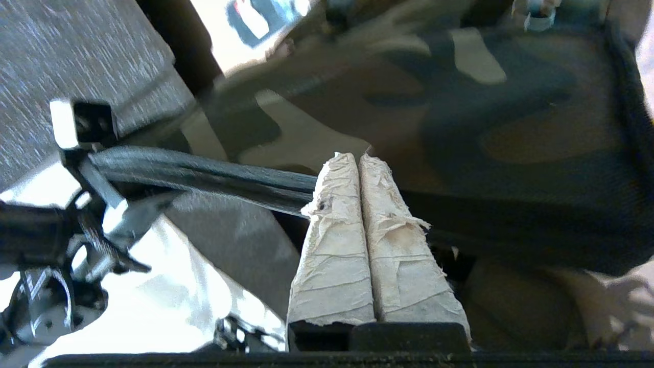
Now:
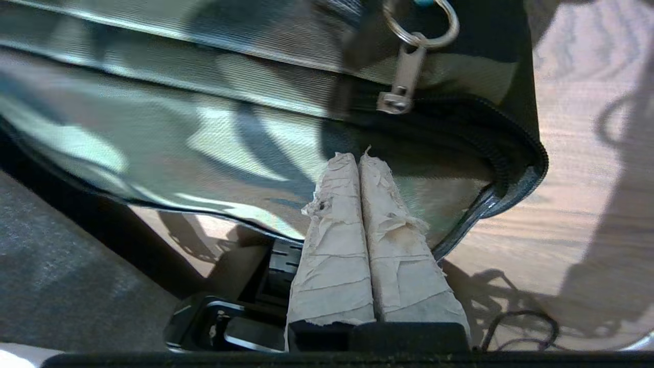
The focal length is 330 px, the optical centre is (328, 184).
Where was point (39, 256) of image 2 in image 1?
[241, 220]
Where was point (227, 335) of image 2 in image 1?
hidden
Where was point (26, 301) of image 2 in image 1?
[231, 249]
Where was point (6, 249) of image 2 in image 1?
[227, 210]
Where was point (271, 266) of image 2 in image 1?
hidden
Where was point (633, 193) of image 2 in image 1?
out of view
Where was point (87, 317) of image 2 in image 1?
[260, 273]
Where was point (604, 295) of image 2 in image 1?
out of view
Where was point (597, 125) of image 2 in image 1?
out of view
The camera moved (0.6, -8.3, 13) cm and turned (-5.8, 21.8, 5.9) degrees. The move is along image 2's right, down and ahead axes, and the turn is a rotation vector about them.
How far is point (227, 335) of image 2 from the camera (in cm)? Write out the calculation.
Same point in image 1: hidden, so can't triangulate
Depth by eye: about 42.2 cm
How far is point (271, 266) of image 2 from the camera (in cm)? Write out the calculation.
Same point in image 1: hidden, so can't triangulate
Depth by eye: about 48.1 cm
